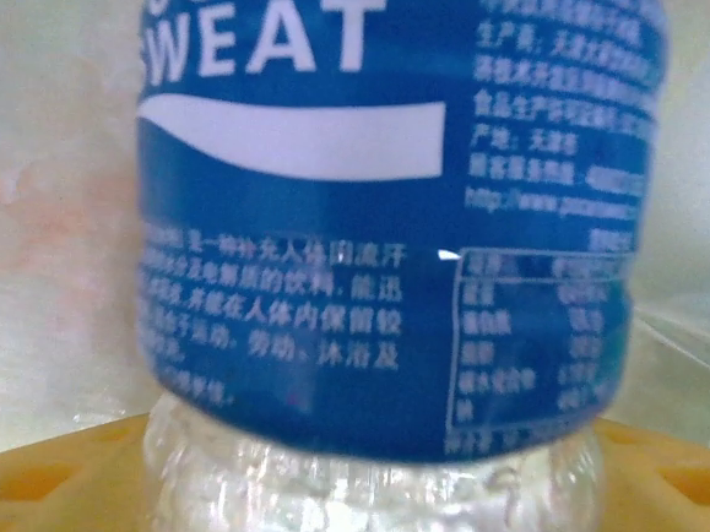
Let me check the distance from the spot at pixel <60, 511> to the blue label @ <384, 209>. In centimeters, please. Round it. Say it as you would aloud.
Six centimetres

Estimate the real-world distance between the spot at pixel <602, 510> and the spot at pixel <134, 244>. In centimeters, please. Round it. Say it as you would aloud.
Ten centimetres

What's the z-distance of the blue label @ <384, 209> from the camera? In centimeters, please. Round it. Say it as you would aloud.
Six centimetres

